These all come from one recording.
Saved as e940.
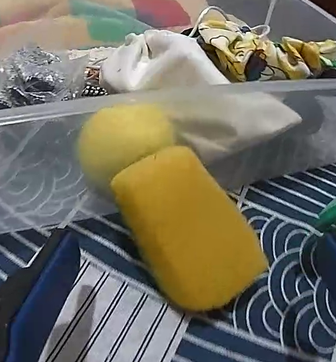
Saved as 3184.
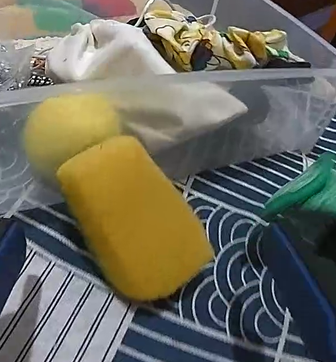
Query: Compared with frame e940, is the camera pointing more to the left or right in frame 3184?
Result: right
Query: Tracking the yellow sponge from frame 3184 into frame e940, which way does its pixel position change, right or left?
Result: right
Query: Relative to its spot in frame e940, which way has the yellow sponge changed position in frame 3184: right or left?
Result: left
